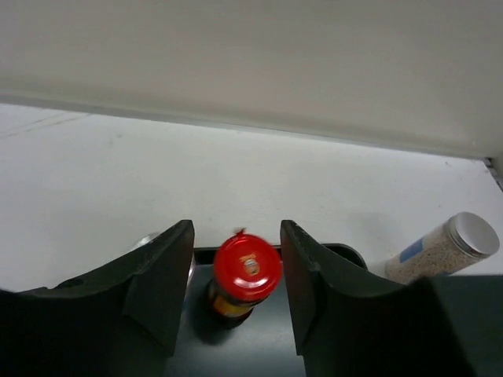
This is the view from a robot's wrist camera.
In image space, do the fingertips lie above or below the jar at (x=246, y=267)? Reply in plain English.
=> The fingertips appear above the jar at (x=246, y=267) in the camera image.
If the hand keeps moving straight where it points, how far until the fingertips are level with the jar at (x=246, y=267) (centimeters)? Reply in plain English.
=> To be level with the jar at (x=246, y=267), the gripper must still advance 4.9 cm.
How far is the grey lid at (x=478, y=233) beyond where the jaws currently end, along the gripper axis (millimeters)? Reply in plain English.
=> Along where the gripper points, the separation between its tips and the grey lid at (x=478, y=233) is 112 mm.
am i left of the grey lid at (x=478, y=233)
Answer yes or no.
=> yes
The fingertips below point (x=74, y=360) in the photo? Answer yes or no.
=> No.
